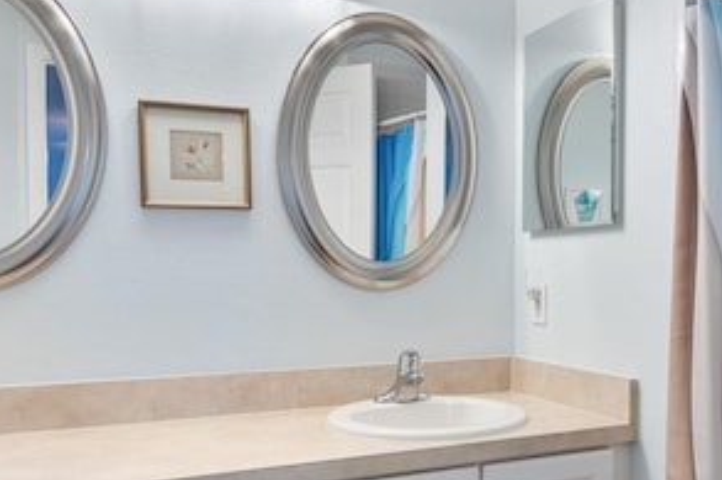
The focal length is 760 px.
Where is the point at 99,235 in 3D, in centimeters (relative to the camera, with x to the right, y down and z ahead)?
(-60, 0, 192)

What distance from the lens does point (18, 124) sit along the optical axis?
6.15ft

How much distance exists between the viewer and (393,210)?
2.15 metres

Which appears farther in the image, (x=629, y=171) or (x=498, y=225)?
(x=498, y=225)

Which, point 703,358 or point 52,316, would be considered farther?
point 52,316

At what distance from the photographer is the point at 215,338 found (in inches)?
78.3

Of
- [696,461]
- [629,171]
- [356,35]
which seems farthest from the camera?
[356,35]

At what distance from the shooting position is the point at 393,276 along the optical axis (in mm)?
2124

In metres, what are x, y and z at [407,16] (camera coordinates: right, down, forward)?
(0.14, -0.61, 2.20)

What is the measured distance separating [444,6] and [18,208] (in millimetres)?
1224

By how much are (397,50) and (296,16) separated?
28 cm

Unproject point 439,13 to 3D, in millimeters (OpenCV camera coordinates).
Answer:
(237, -633, 2235)

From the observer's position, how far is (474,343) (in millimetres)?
2201

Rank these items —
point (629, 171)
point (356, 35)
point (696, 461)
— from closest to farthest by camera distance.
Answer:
1. point (696, 461)
2. point (629, 171)
3. point (356, 35)

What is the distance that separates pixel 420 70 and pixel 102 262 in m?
0.98

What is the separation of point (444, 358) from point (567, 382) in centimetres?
38

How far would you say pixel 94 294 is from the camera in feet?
6.26

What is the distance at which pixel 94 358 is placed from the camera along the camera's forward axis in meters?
1.90

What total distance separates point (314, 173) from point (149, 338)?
1.94 feet

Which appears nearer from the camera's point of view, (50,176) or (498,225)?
(50,176)

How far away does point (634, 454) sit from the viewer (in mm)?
1700

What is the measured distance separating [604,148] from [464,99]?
50 cm

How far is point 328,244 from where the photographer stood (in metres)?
2.07
